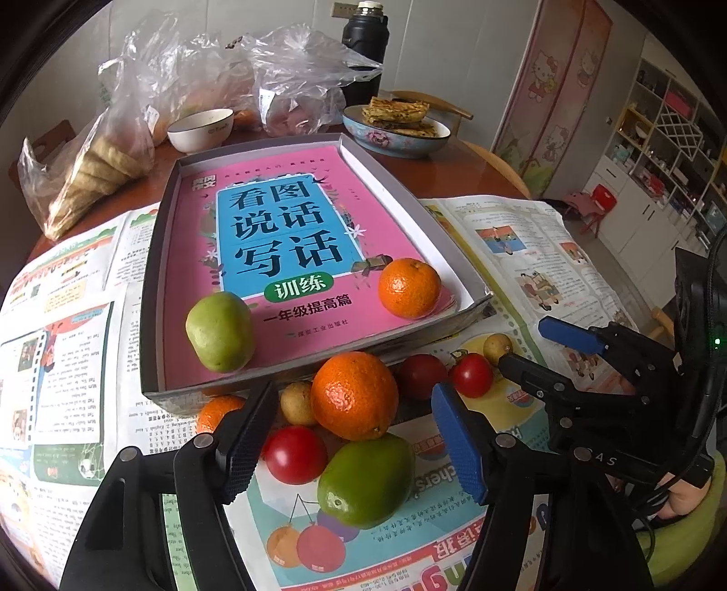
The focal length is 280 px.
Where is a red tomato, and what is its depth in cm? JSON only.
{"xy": [296, 453], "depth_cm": 12.0}
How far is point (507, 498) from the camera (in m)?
0.050
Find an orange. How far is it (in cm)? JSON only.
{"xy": [409, 287], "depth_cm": 17.1}
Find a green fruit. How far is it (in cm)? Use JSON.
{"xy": [219, 331], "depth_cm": 12.9}
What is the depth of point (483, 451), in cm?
6.9
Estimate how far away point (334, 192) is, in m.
0.280
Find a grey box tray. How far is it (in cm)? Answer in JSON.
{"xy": [156, 291], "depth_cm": 16.6}
